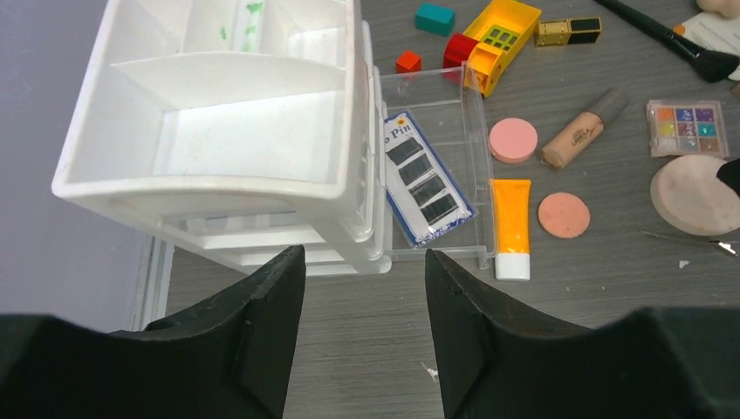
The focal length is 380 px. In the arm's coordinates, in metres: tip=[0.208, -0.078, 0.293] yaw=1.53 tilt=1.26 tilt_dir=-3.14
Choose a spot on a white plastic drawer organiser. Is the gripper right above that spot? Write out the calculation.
White plastic drawer organiser: at (222, 153)
Where the gripper would land: (408, 326)
Offset right in the image ≈ -0.118 m
Offset up in the image ≈ 0.104 m
Image right, in the arm's axes = (cos(yaw), sin(yaw)) = (cos(1.53), sin(1.53)) = (0.041, 0.999)
Image up, in the arm's axes = (-sin(yaw), cos(yaw)) = (-0.999, 0.041)
Move = offset right × image right + offset up × image up = -0.118 × (0.041, 0.999) + 0.104 × (-0.999, 0.041) = (-0.109, -0.114) m
Goal = tip + move = (0.208, -0.078) + (-0.109, -0.114) = (0.099, -0.192) m
Distance to move = √((-0.109)² + (-0.114)²) = 0.158 m
Lined up (within 0.02 m)? 0.158 ≥ 0.02, so no
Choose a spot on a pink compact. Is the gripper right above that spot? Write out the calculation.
Pink compact: at (512, 140)
Where the gripper would land: (408, 326)
Offset right in the image ≈ 0.134 m
Offset up in the image ≈ 0.206 m
Image right, in the arm's axes = (cos(yaw), sin(yaw)) = (cos(1.53), sin(1.53)) = (0.041, 0.999)
Image up, in the arm's axes = (-sin(yaw), cos(yaw)) = (-0.999, 0.041)
Move = offset right × image right + offset up × image up = 0.134 × (0.041, 0.999) + 0.206 × (-0.999, 0.041) = (-0.200, 0.142) m
Goal = tip + move = (0.208, -0.078) + (-0.200, 0.142) = (0.008, 0.064) m
Distance to move = √((-0.200)² + 0.142²) = 0.245 m
Lined up (within 0.02 m)? 0.245 ≥ 0.02, so no
